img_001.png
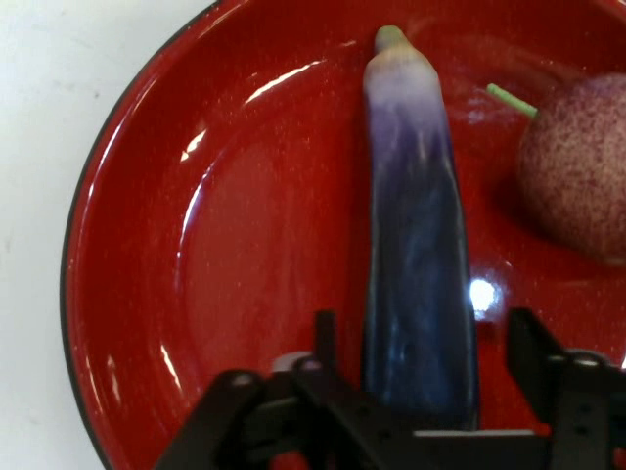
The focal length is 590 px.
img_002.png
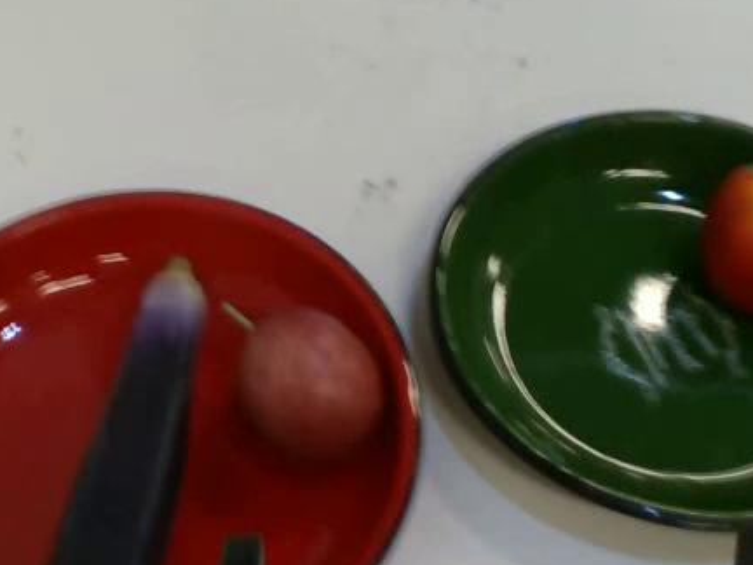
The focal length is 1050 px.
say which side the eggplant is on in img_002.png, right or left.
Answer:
Left.
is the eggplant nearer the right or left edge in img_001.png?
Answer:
Right.
